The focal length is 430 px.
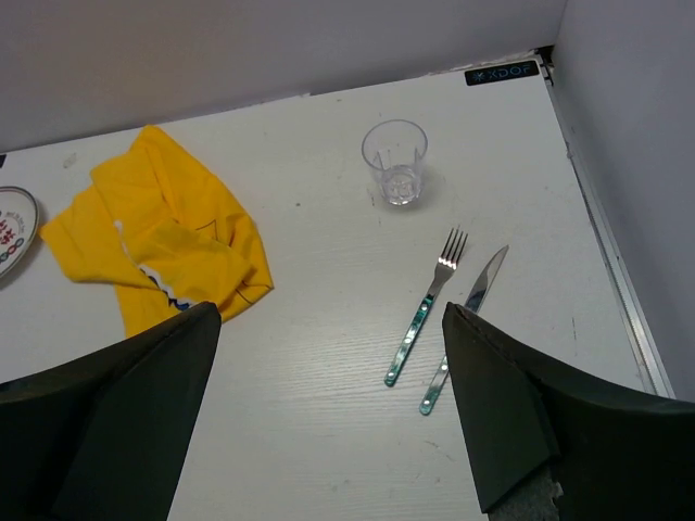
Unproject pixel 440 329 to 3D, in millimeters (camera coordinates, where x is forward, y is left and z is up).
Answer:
(518, -113, -76)

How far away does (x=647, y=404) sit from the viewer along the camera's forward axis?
6.5cm

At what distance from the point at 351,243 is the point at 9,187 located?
64.0cm

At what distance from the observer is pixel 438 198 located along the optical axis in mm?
593

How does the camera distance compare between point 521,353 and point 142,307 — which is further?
point 142,307

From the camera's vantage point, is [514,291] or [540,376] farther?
[514,291]

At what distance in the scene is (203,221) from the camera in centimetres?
64.3

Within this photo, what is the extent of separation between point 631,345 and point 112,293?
692 millimetres

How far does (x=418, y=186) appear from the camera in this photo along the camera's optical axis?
0.58 metres

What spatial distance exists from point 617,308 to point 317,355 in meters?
0.36

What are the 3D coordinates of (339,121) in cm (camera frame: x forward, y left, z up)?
(68.6, 1.4, 23.6)

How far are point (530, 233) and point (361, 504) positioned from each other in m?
0.38

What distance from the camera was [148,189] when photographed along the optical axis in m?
0.70

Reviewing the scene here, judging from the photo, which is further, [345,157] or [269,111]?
[269,111]

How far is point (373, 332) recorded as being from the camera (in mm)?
532

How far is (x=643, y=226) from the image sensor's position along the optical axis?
19.20 inches

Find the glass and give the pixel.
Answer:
[394, 162]

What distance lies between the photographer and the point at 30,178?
77.7 cm

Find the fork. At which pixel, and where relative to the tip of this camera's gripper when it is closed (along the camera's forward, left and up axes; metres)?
(426,309), offset (0.375, -0.103, -0.036)
